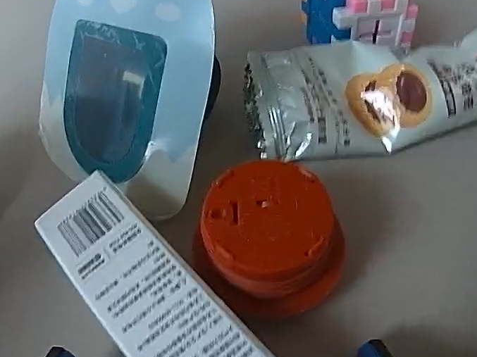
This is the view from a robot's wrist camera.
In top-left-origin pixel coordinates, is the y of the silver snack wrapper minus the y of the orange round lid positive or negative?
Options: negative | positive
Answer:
negative
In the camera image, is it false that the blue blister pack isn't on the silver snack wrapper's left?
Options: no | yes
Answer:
yes
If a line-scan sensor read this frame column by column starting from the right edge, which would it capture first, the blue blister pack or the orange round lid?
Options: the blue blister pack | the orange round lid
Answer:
the orange round lid
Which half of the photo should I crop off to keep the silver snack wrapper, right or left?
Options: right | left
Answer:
left
